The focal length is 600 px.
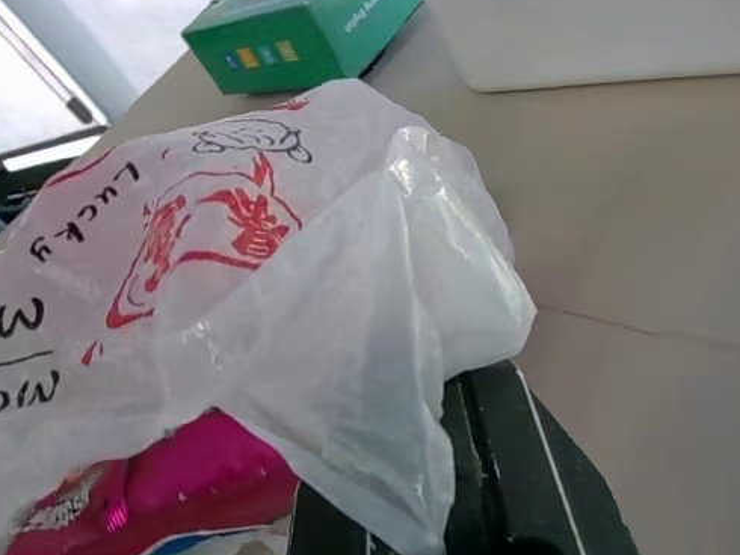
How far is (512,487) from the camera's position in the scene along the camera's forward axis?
5.8 centimetres

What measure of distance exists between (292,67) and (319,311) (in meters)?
0.44

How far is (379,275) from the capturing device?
0.220 ft

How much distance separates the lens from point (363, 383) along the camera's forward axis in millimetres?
62

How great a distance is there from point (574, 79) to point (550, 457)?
1.026ft

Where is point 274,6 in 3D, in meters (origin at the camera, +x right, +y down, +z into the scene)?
(-0.071, -0.201, 0.448)

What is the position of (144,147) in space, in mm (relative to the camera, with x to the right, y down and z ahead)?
(-50, -29, 131)

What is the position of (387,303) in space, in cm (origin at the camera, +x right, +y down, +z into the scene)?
(0.2, 0.3, 6.5)

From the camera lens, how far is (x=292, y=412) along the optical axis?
0.06 metres

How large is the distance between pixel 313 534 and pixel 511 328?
3.3cm

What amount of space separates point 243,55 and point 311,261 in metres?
0.48

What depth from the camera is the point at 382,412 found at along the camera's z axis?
6.1cm

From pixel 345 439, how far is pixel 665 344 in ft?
0.66

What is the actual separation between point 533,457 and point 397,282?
0.02 metres

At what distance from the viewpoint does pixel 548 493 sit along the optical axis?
0.190ft

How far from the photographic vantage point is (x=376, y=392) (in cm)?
6.2

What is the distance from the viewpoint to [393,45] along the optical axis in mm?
511

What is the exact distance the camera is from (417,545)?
0.06m
